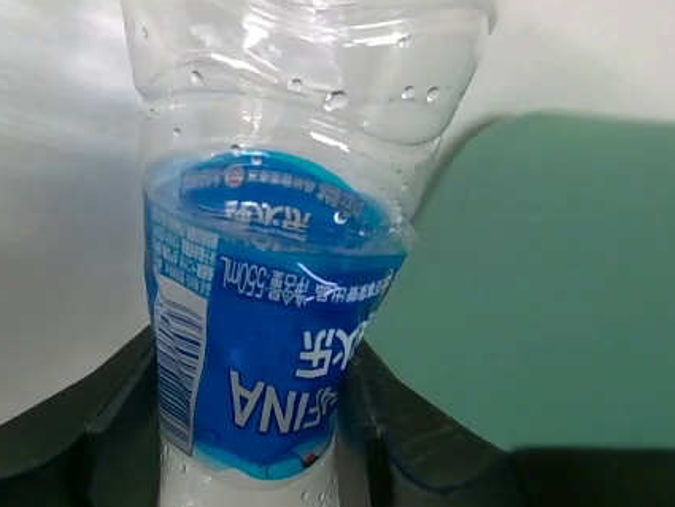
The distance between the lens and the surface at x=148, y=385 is 4.2in.
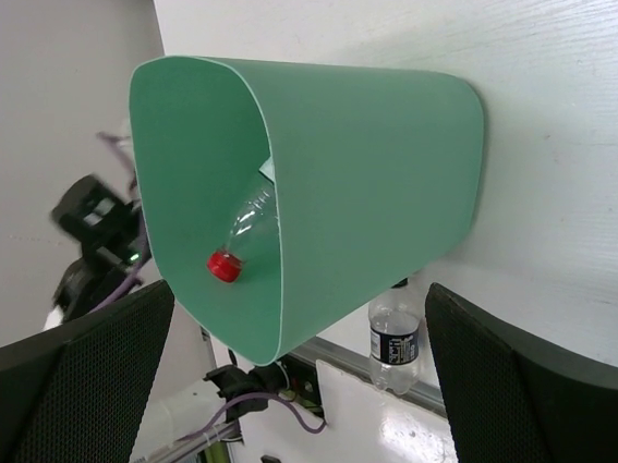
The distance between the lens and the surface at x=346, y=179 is 10.4in.
